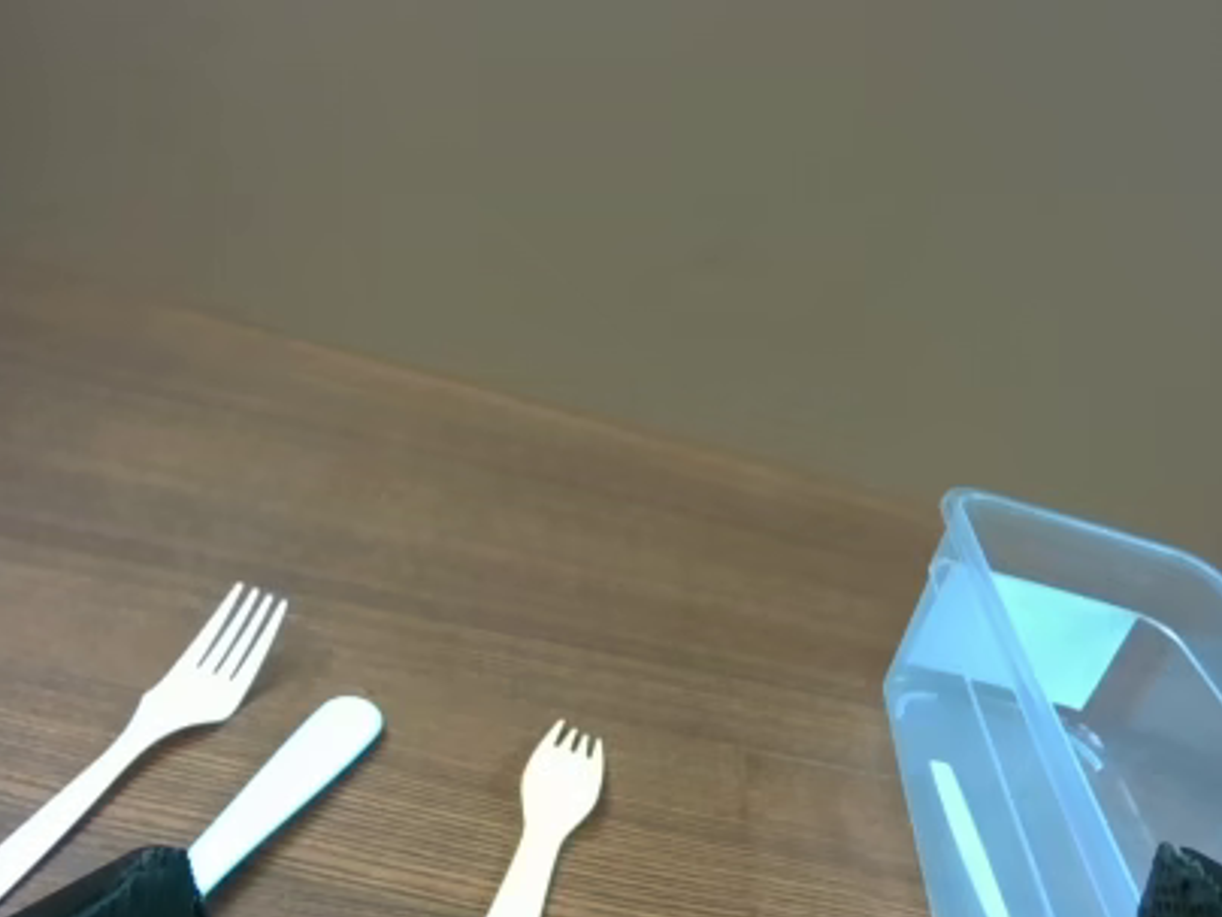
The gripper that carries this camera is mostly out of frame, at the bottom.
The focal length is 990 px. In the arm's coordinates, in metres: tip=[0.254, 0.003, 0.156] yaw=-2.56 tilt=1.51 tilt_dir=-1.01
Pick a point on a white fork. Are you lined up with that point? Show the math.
White fork: at (198, 694)
Where the gripper would land if it went straight down: below the image
Offset right in the image ≈ -0.115 m
Offset up in the image ≈ 0.195 m
Image right, in the arm's axes = (cos(yaw), sin(yaw)) = (cos(-2.56), sin(-2.56)) = (-0.836, -0.549)
Image up, in the arm's axes = (-sin(yaw), cos(yaw)) = (0.549, -0.836)
Move = offset right × image right + offset up × image up = -0.115 × (-0.836, -0.549) + 0.195 × (0.549, -0.836) = (0.203, -0.100) m
New position = tip + move = (0.254, 0.003) + (0.203, -0.100) = (0.457, -0.097) m
Distance to move = √(0.203² + (-0.100)²) = 0.226 m
Lined up (within 0.02 m)? 0.226 ≥ 0.02, so no
